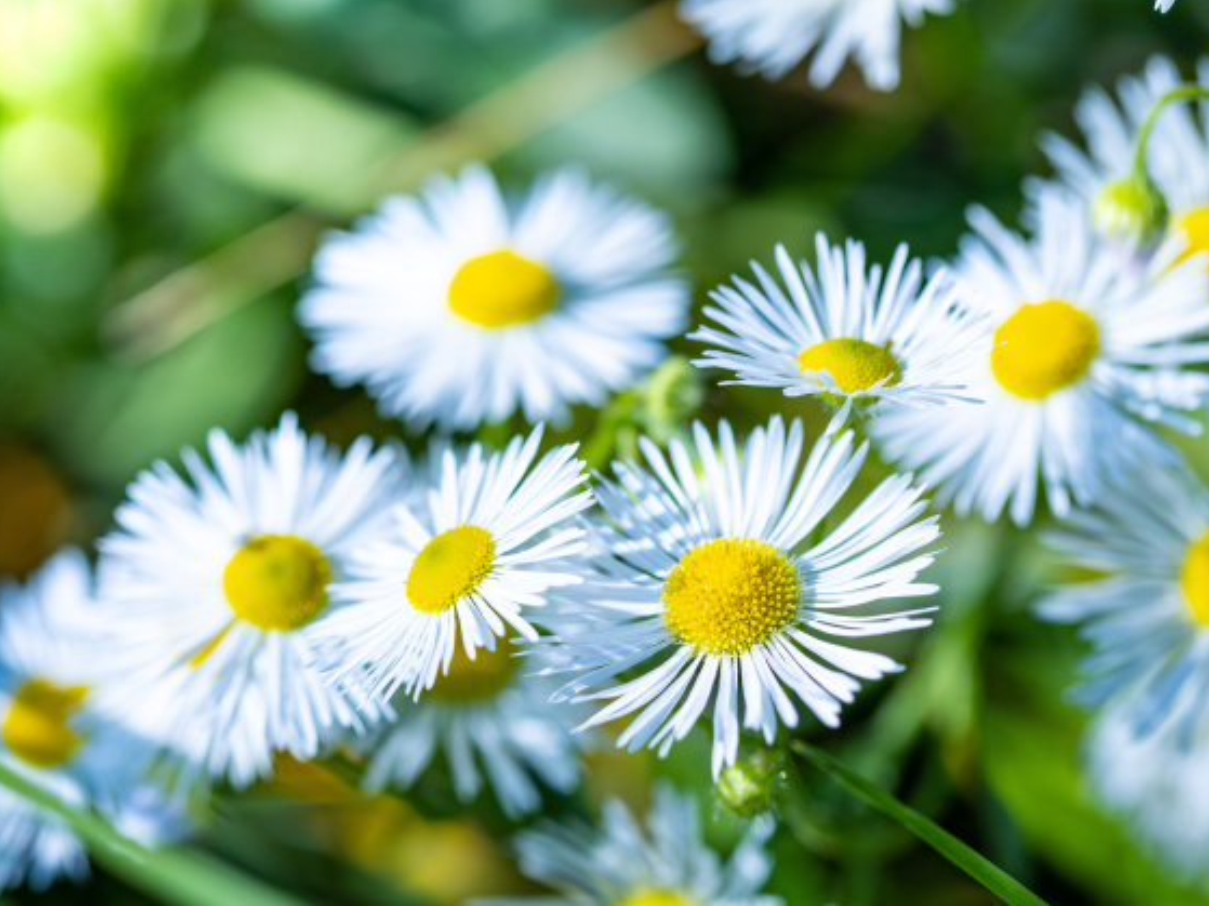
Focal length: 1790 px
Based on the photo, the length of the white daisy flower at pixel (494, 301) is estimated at 0.026m.
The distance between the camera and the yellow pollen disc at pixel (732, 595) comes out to 0.086m.
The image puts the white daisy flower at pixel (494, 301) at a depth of 0.122m.
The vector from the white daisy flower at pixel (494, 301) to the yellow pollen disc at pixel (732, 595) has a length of 0.041m.
